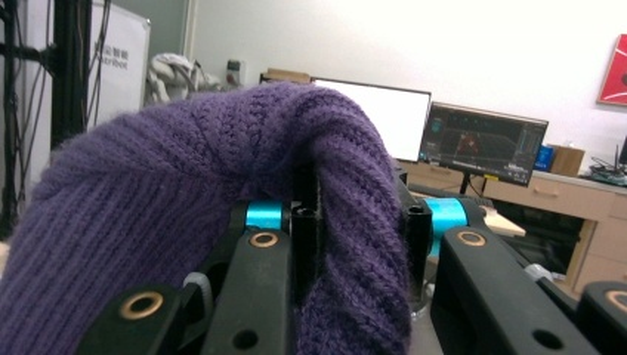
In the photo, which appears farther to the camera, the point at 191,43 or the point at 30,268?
the point at 191,43

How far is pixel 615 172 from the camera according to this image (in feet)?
7.089

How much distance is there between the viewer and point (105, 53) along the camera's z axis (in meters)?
1.919

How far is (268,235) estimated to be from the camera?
7.5 centimetres

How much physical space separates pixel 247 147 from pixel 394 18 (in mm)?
3190

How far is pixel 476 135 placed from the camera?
64.24 inches

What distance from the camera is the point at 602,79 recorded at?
2482mm

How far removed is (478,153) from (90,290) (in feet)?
5.906

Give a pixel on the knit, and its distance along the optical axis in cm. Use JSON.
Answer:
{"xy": [161, 184], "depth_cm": 8.9}

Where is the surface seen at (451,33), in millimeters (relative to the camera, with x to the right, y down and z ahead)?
(1183, -1231, 2739)

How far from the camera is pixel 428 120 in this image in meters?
1.709

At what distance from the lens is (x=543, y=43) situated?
8.394 feet

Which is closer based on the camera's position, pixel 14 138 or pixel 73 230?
pixel 73 230

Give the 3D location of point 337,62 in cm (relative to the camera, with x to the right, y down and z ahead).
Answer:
(23.1, -108.9, 306.7)

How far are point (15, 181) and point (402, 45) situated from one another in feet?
9.222

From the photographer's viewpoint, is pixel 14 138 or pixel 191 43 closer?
pixel 14 138

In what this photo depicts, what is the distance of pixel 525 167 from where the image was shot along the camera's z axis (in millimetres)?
1555
